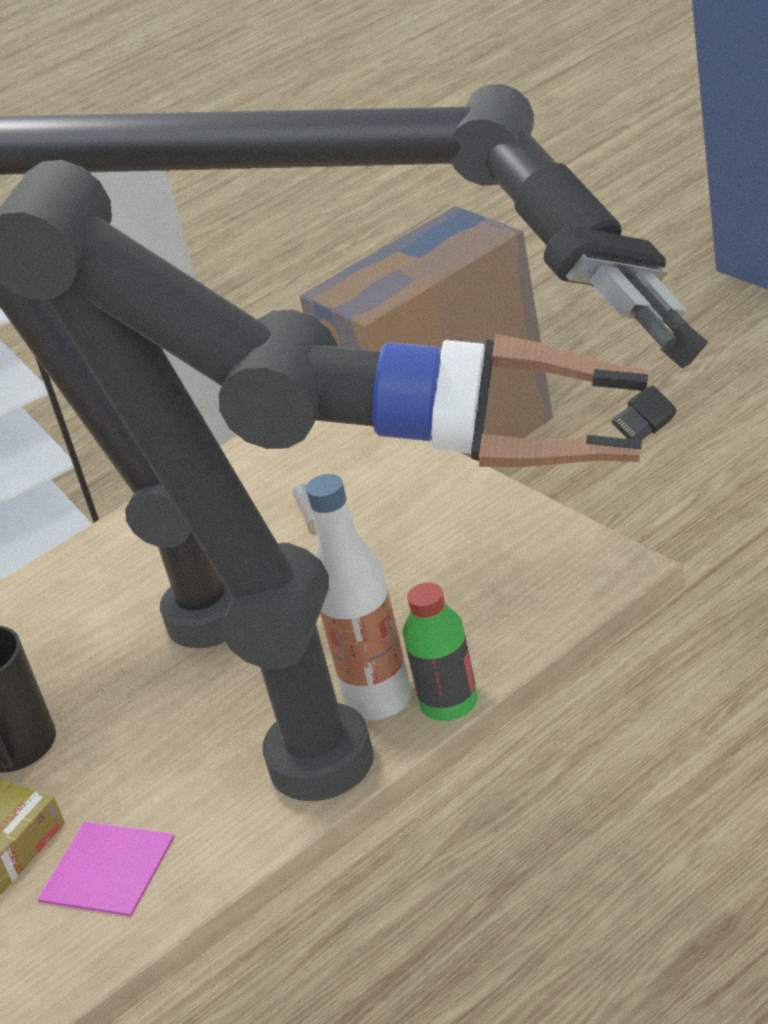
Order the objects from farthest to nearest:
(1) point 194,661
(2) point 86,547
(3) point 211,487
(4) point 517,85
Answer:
(4) point 517,85, (2) point 86,547, (1) point 194,661, (3) point 211,487

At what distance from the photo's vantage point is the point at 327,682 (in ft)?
4.827

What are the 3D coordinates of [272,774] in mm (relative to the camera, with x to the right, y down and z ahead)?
(-92, 217, 1509)

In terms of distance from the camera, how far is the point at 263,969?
2.446 m

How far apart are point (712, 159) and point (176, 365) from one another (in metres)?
1.149

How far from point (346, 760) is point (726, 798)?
3.868 feet

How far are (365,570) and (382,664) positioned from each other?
0.095 metres

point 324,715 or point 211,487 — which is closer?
point 211,487

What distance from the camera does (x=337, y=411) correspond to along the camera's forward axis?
4.107 ft

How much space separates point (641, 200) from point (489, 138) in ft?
8.323

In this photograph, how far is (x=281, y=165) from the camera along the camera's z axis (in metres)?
1.497

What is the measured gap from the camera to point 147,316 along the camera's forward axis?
124.4 centimetres

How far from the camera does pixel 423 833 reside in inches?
101.95

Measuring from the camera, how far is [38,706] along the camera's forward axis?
159.8 centimetres

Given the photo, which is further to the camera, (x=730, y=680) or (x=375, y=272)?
(x=375, y=272)

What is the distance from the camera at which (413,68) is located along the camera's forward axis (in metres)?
4.756

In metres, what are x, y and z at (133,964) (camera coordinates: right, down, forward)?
(-0.192, 0.347, 1.401)

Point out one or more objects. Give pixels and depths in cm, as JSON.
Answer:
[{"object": "block", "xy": [685, 346], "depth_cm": 139.5}, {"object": "tile", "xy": [106, 868], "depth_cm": 148.3}]
